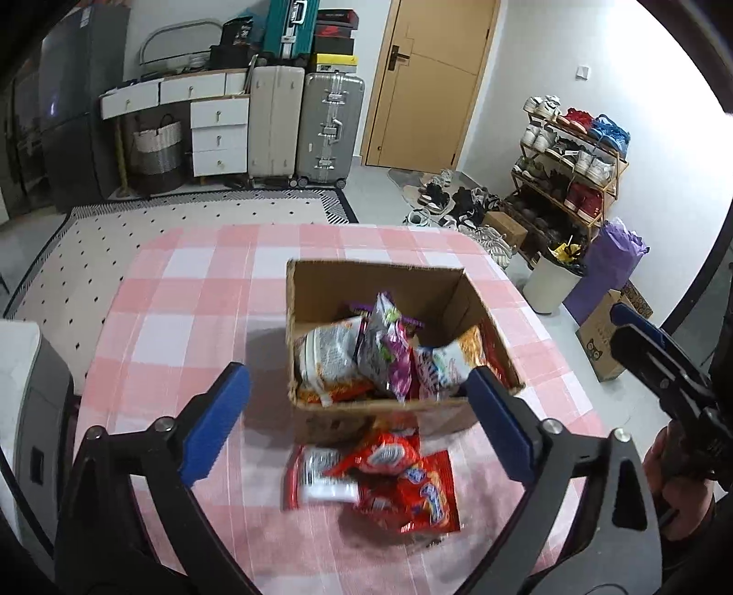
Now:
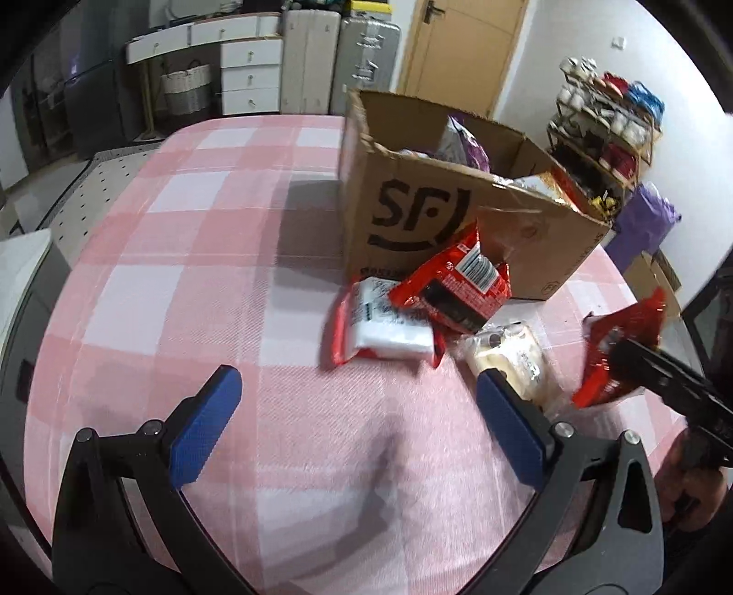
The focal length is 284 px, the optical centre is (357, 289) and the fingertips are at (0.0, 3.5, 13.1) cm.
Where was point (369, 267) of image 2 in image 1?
[311, 441]
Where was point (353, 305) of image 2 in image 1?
[301, 469]
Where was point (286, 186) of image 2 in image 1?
[243, 341]
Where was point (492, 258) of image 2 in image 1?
[401, 440]
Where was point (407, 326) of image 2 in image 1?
[339, 484]
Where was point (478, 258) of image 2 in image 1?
[385, 452]
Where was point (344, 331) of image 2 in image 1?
[296, 486]
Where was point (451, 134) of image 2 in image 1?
[378, 317]
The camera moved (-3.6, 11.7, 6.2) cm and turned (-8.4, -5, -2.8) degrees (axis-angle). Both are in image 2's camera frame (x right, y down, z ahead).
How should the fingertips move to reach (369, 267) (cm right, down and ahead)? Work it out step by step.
Same point in image 1: (311, 441)
Lens distortion: too large to triangulate
Depth by eye ≈ 18.5 cm
Right of the camera = (x - centre x) * depth / focal length = (369 - 357) * 18.5 / 284 = 0.8 cm
Down from the camera = (y - centre y) * depth / focal length = (267 - 289) * 18.5 / 284 = -1.4 cm
Offset = (right, down, depth) - fingertips = (0.8, -1.4, 18.5) - (0.0, 3.5, 13.1) = (0.8, -4.9, 5.4) cm
If I closed now, would that point be between the fingertips? no
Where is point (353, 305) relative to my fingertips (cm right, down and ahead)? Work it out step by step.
Same point in image 1: (301, 469)
Lens distortion: too large to triangulate
Depth by eye ≈ 17.2 cm
Right of the camera = (x - centre x) * depth / focal length = (353 - 357) * 17.2 / 284 = -0.2 cm
Down from the camera = (y - centre y) * depth / focal length = (305 - 289) * 17.2 / 284 = 1.0 cm
Offset = (right, down, depth) - fingertips = (-0.2, 1.0, 17.2) - (0.0, 3.5, 13.1) = (-0.2, -2.5, 4.1) cm
If I closed now, would that point be between the fingertips? no
